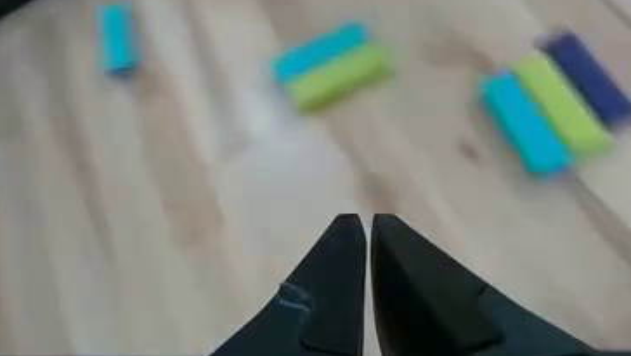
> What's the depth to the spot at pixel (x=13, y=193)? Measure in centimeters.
About 47 centimeters.
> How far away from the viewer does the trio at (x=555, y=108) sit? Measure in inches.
The camera is 14 inches from the trio at (x=555, y=108).
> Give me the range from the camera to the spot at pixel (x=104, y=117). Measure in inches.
Looks like 19 inches.
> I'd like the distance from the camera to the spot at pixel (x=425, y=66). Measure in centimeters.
Roughly 41 centimeters.
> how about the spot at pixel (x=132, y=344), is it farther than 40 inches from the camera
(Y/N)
N
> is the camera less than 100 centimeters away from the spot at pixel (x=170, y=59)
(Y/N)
Y
